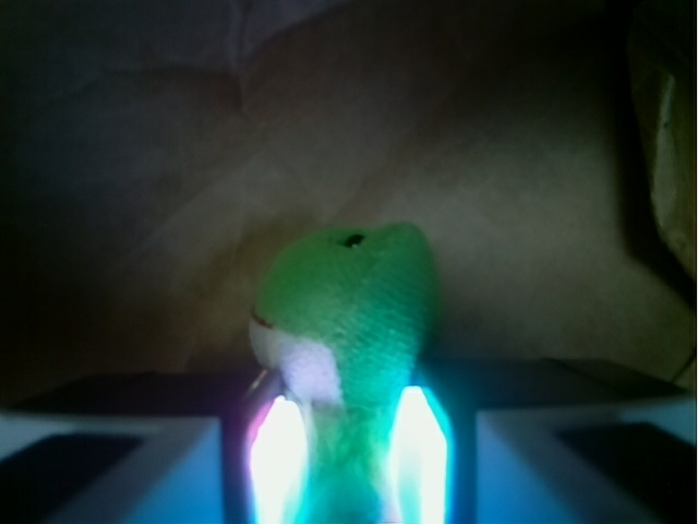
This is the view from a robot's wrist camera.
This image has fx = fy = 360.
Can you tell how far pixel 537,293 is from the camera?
roughly 8.0 cm
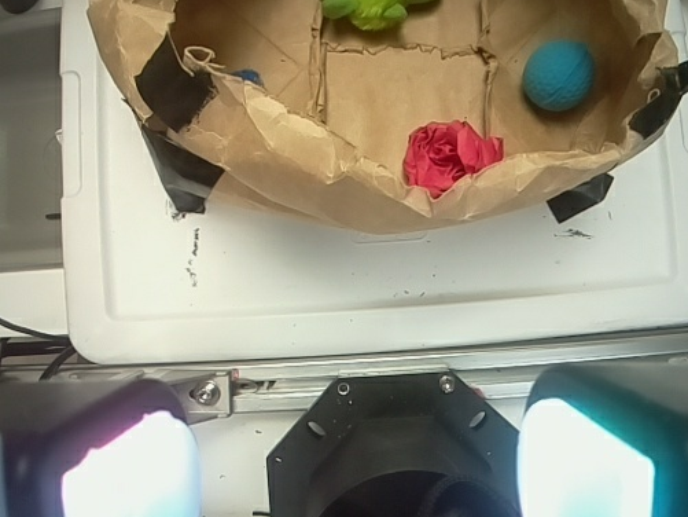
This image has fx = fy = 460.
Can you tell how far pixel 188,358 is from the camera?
roughly 28.0 cm
